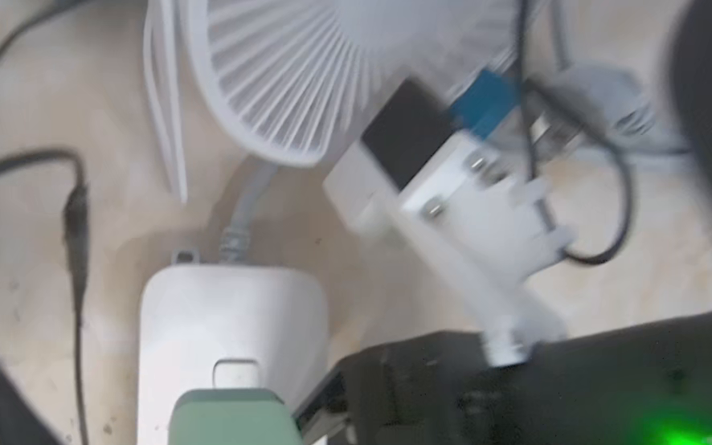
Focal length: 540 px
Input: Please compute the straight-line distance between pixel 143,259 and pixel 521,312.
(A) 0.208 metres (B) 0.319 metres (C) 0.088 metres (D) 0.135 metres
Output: D
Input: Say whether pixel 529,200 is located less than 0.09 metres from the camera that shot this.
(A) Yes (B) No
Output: B
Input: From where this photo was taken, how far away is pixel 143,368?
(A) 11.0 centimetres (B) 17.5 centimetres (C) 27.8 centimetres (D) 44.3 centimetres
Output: B
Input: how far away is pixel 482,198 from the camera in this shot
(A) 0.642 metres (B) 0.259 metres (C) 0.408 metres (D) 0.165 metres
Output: D
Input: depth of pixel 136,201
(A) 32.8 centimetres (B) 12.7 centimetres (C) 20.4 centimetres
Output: C
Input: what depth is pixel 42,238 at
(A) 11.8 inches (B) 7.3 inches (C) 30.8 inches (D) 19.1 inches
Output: B
